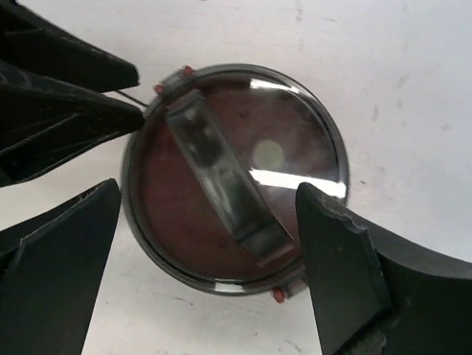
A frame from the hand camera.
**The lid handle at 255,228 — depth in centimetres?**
19.4 cm

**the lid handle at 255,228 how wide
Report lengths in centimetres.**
2.4 cm

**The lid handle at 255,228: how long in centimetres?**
10.4 cm

